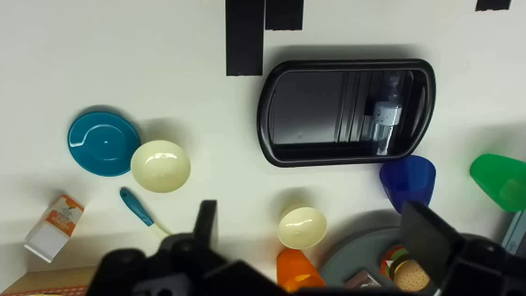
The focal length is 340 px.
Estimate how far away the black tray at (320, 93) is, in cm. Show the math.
True span ≈ 25.4 cm
Edges: (257, 114), (432, 112)
Span in pixels = √((432 − 257)² + (114 − 112)²) = 175 px
Distance = focal length × true span / span in pixels = 340 × 25.4 / 175 = 49.3 cm
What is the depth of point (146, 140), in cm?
49.0
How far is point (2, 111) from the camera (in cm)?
44.9
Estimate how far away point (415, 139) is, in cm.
51.1
